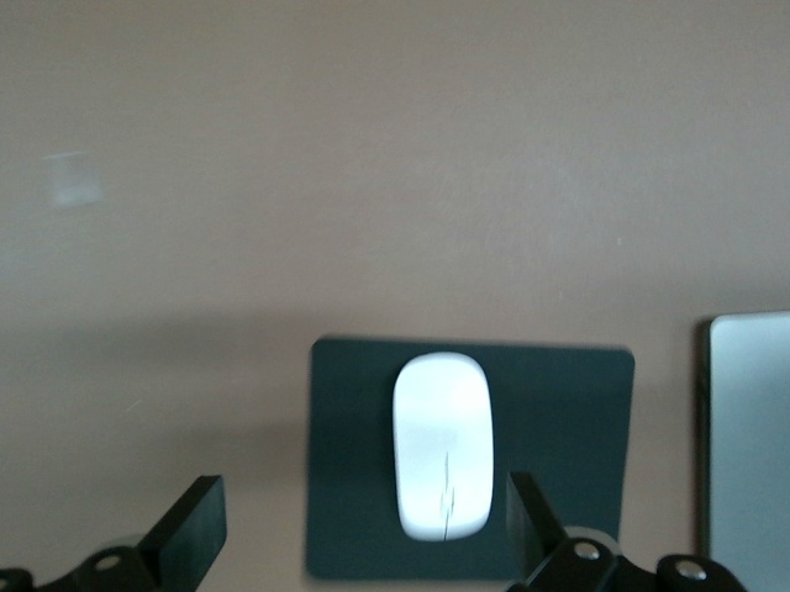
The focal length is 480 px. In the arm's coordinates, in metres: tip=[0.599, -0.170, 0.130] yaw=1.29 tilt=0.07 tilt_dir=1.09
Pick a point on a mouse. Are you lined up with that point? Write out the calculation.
Mouse: pixel (441, 461)
Going straight down, the gripper lands at: (368, 379)
Offset right in the picture ≈ 0.043 m
Offset up in the picture ≈ -0.048 m
Picture right, in the arm's axes = (cos(yaw), sin(yaw)) = (cos(1.29), sin(1.29)) = (0.277, 0.961)
Picture up, in the arm's axes = (-sin(yaw), cos(yaw)) = (-0.961, 0.277)
Move = offset right · picture right + offset up · picture up = 0.043 · (0.277, 0.961) + (-0.048) · (-0.961, 0.277) = (0.058, 0.028) m
New position = tip + move = (0.599, -0.170) + (0.058, 0.028) = (0.657, -0.142) m
Length of the move = √(0.058² + 0.028²) = 0.064 m
Lined up (within 0.02 m)? 0.064 ≥ 0.02, so no
